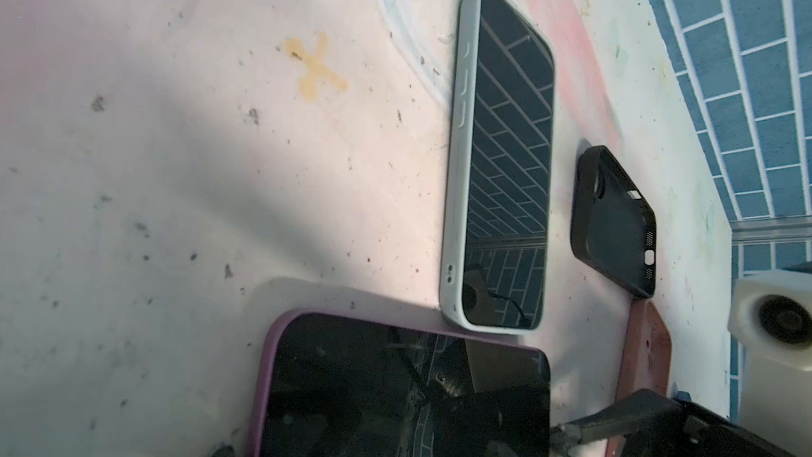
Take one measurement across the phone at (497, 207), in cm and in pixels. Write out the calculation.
True size ~ 15.0 cm
Opposite edges: (488, 332), (512, 3)
Size in the image = sqrt((512 - 488)**2 + (332 - 3)**2) = 330 px
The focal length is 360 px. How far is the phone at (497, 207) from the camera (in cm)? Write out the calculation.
Distance = focal length * true size / size in the image = 360 * 15.0 / 330 = 16.4 cm
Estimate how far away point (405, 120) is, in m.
0.14
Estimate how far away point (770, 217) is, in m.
0.65
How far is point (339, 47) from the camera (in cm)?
12.6
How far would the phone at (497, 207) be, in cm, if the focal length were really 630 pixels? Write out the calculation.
Distance = focal length * true size / size in the image = 630 * 15.0 / 330 = 28.6 cm
